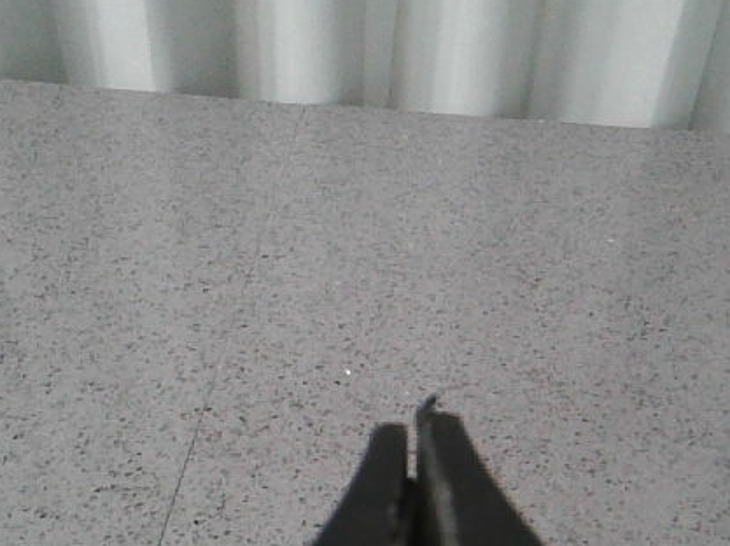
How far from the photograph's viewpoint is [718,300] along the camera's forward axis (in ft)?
1.606

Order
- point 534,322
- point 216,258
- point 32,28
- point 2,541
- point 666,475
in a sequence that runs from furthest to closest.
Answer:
point 32,28 > point 216,258 > point 534,322 > point 666,475 > point 2,541

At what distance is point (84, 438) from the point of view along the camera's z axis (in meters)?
0.391

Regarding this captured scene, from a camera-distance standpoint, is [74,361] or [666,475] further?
[74,361]

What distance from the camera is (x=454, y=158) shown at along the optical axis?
615 millimetres

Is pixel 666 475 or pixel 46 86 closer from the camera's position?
pixel 666 475

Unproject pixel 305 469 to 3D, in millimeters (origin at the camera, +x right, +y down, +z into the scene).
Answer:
(-26, 85, 379)

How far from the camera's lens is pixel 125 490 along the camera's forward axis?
368 mm

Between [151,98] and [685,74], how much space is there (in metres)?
0.416

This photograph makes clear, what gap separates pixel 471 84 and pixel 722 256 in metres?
0.238

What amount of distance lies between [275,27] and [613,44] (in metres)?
0.259

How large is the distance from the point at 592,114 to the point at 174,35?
33.5cm

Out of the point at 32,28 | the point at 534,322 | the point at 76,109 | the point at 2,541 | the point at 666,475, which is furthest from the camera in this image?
the point at 32,28

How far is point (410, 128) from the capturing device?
65.1cm

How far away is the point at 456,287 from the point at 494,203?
9.9 cm

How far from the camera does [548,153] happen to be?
62.9cm

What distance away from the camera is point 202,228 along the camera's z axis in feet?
1.734

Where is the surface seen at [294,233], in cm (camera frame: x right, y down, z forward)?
(-4.3, -2.4, 52.7)

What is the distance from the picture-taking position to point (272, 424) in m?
0.400

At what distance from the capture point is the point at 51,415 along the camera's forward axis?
401mm

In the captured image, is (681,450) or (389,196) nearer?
(681,450)

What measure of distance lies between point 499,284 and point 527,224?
0.070m

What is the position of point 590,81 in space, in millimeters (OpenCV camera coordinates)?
(180, -153, 677)
